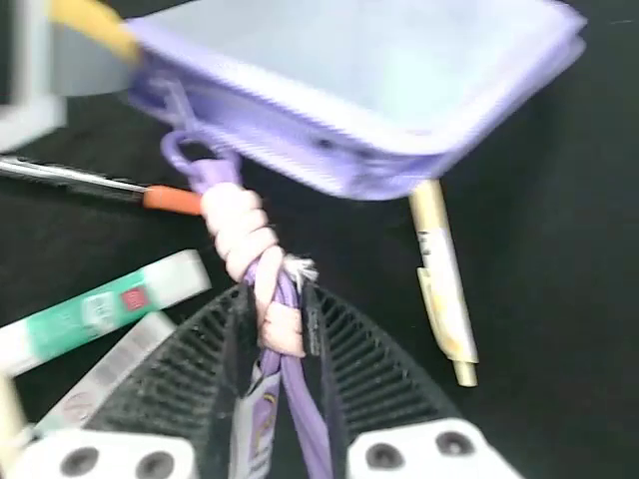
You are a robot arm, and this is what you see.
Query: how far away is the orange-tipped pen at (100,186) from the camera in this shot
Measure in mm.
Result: 217
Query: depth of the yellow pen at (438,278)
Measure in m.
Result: 0.221
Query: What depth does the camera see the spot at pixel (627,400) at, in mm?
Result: 222
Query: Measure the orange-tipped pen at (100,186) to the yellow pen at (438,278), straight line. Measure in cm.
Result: 16.9
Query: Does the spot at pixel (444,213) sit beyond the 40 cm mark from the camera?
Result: No
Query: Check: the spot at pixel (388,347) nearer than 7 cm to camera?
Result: No
